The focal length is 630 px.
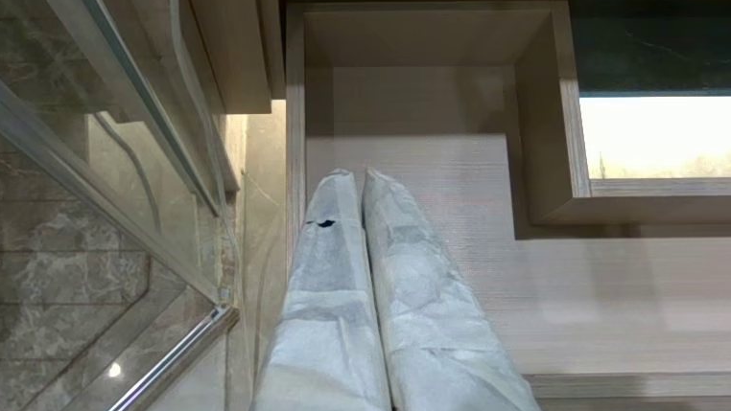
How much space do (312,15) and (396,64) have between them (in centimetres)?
14.1

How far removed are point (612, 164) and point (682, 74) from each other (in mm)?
155

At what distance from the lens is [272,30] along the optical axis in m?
0.605

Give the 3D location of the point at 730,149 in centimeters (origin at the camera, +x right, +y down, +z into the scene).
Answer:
(41.7, -6.3, 76.7)

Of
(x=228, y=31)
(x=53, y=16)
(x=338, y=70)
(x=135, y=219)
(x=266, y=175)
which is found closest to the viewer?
(x=53, y=16)

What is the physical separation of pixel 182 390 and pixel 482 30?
60.3 centimetres

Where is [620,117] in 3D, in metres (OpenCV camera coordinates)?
(0.297, -0.104, 0.775)

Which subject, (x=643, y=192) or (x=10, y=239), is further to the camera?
(x=10, y=239)

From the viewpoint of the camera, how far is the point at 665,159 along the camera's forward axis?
0.758 metres

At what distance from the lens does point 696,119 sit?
2.557 ft

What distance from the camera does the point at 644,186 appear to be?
1.934ft

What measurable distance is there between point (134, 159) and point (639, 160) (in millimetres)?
572

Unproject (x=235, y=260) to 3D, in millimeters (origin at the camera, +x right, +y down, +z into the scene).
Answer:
(-191, 80, 878)

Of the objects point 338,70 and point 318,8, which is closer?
point 318,8

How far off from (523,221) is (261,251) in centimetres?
39.7

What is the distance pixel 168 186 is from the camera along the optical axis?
575 millimetres

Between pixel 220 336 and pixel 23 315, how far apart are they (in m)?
0.277

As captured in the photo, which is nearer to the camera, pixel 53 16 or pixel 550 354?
pixel 53 16

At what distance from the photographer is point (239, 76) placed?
66.6 cm

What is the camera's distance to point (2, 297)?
2.712ft

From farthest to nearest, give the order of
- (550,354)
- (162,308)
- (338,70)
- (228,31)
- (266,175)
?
(266,175) → (162,308) → (338,70) → (550,354) → (228,31)

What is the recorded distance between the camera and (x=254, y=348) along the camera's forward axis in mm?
872

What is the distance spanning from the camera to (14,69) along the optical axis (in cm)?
26.9
